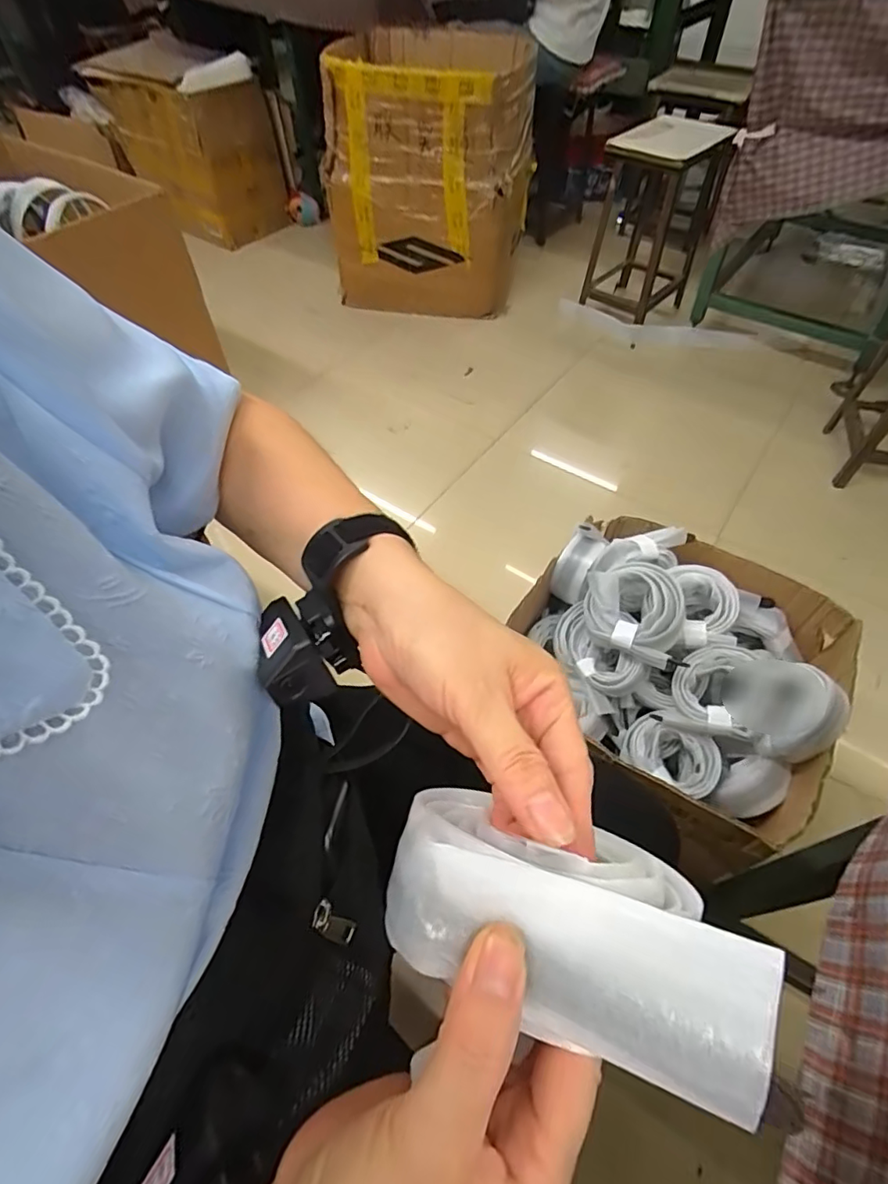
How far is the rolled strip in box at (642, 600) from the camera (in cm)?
69.1
